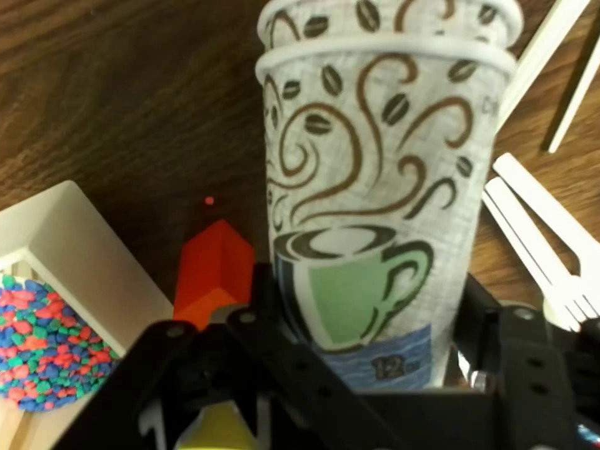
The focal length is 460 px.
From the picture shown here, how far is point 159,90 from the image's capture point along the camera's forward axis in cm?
20.7

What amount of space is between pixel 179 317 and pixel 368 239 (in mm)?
107

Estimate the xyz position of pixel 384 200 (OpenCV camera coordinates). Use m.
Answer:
(0.022, -0.006, 0.121)

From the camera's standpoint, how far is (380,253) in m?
0.126

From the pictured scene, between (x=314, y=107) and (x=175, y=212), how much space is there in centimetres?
14.3

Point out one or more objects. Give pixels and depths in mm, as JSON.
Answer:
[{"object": "red block", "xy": [215, 269], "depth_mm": 206}]

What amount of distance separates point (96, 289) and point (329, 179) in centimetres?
13.1

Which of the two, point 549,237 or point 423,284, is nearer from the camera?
point 423,284

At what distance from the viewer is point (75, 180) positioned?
0.737 ft

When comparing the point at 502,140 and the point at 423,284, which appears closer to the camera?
the point at 423,284

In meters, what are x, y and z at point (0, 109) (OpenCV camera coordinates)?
(-0.136, -0.053, 0.202)

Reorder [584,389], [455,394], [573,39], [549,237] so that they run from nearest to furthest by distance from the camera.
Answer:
[455,394]
[584,389]
[573,39]
[549,237]

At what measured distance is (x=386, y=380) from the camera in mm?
141

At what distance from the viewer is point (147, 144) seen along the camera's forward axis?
0.219m

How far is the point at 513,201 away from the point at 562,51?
78 mm

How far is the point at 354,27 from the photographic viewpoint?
109mm

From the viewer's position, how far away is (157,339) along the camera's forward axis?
109 mm

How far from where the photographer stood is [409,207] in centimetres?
12.2
